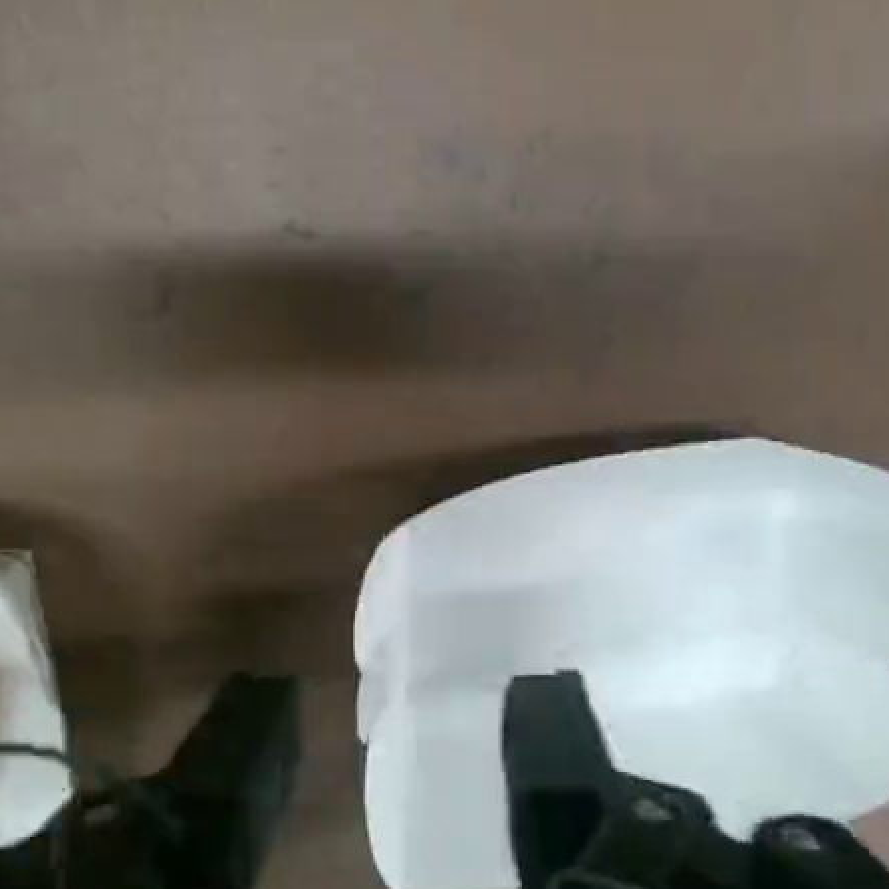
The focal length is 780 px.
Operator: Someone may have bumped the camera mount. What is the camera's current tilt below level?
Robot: 72°.
